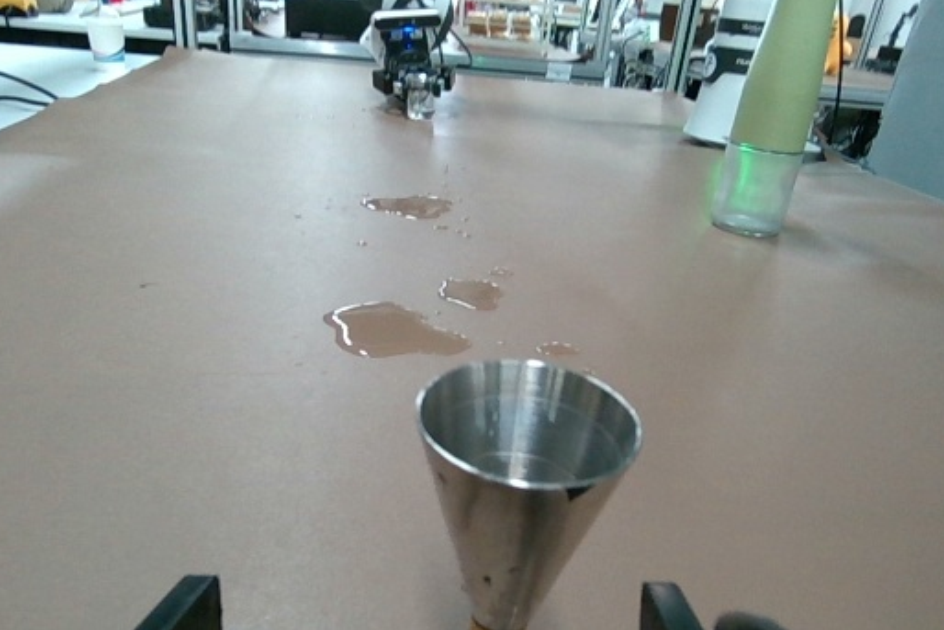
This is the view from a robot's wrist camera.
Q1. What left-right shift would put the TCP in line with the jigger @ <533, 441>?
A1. Roughly 2.4 centimetres to the right for the jigger @ <533, 441>.

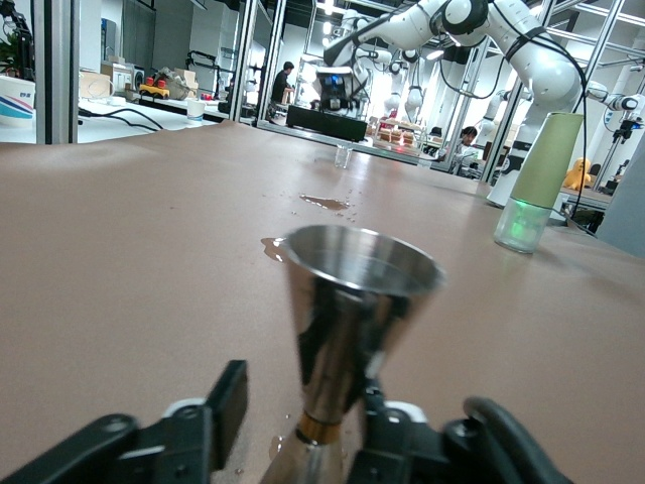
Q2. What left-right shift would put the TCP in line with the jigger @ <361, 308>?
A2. Roughly 2.0 centimetres to the right for the jigger @ <361, 308>.

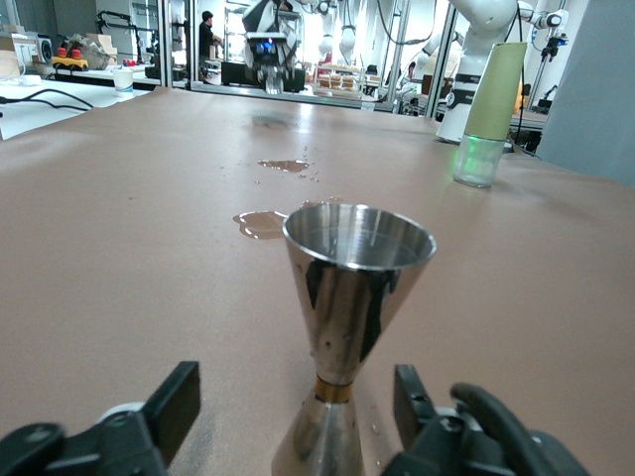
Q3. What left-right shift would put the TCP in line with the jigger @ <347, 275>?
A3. Roughly 1.8 centimetres to the right for the jigger @ <347, 275>.

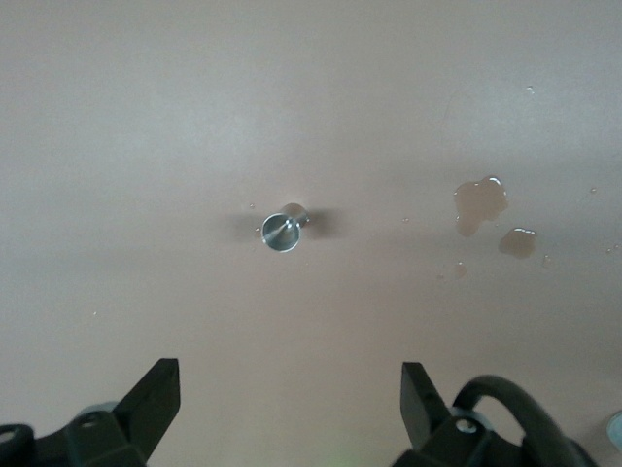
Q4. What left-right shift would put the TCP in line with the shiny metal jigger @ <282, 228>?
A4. Roughly 3.0 centimetres to the left for the shiny metal jigger @ <282, 228>.

